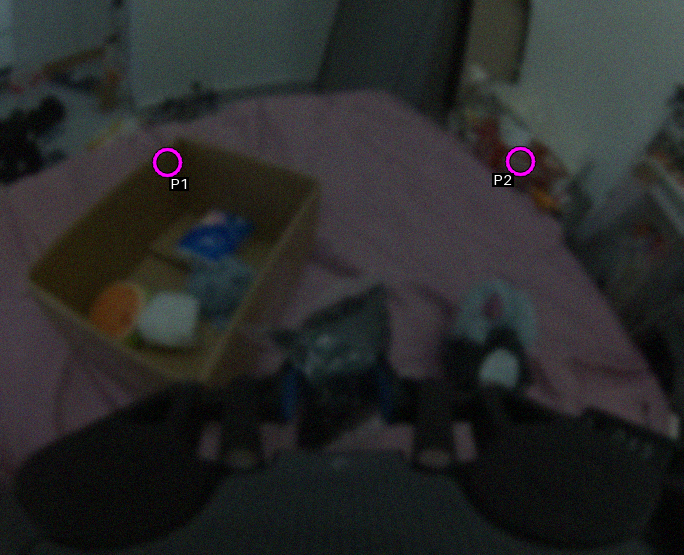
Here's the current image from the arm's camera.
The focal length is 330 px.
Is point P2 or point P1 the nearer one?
point P1
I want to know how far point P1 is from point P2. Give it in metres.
0.575 m
